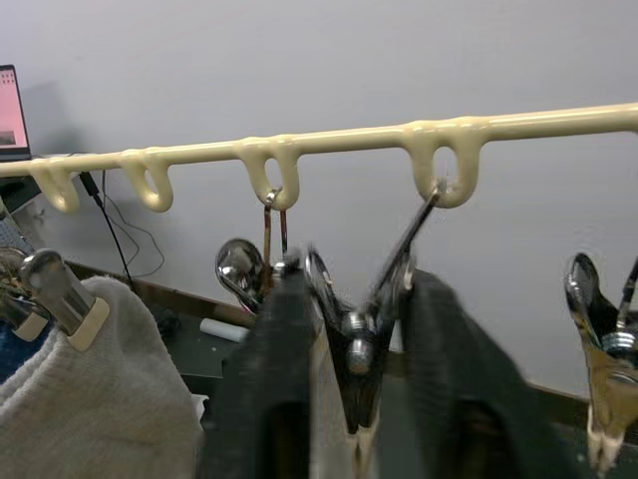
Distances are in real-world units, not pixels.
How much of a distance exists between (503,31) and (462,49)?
68 mm

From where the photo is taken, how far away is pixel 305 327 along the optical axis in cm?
7.5

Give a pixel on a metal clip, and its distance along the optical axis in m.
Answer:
(353, 338), 0.092 m

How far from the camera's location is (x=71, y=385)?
0.438ft

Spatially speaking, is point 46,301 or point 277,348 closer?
point 277,348

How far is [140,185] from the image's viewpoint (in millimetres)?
133

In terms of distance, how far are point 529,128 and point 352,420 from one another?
8.9 cm

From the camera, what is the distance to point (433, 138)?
0.100m

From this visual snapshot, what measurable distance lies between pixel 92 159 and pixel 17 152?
3.646 feet

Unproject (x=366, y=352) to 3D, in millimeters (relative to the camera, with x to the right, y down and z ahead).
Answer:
(11, 27, 91)

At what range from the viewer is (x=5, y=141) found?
0.976m

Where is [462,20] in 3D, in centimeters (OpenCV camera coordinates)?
(24.0, -37.0, 65.9)

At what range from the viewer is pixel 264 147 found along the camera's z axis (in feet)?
0.402

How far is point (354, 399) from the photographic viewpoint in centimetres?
9.7

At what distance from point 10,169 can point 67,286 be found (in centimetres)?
4.8

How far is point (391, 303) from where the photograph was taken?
9.2 centimetres
